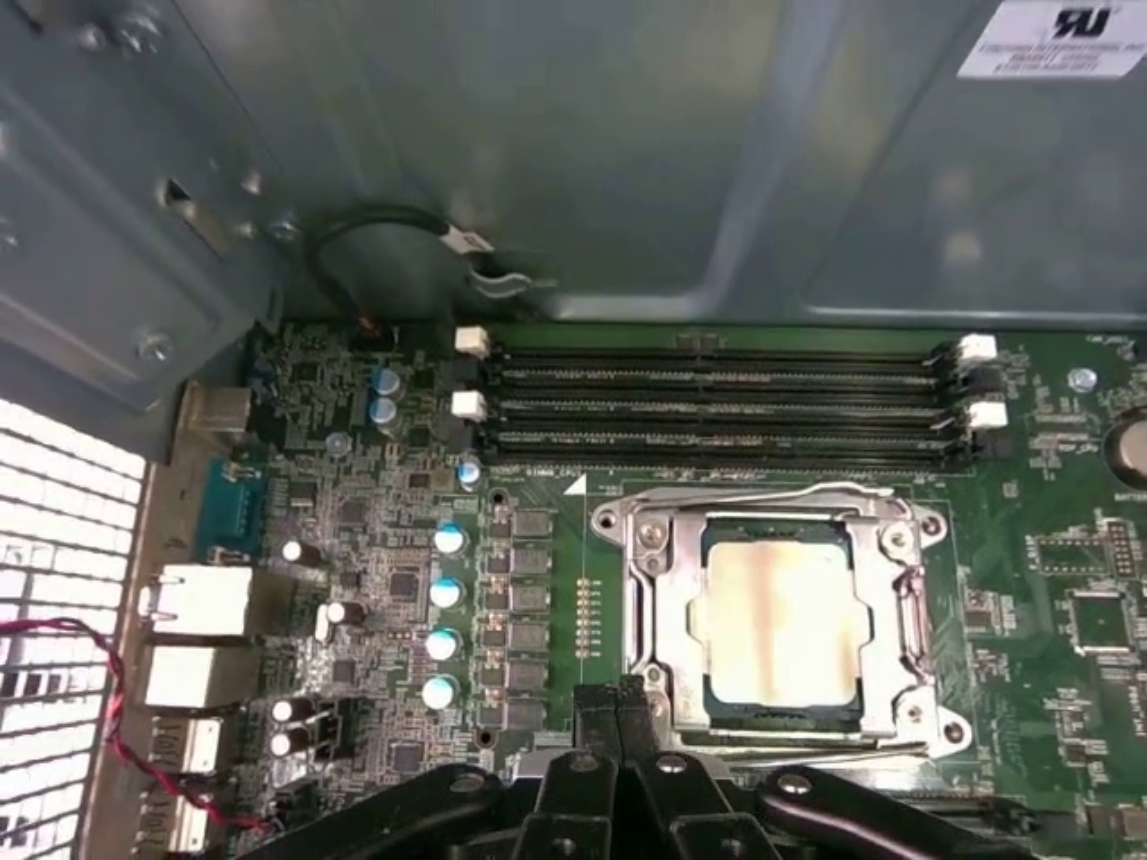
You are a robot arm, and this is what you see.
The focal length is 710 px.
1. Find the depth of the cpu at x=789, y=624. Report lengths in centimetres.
19.1 centimetres.
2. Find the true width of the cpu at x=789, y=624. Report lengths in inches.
1.9 inches.
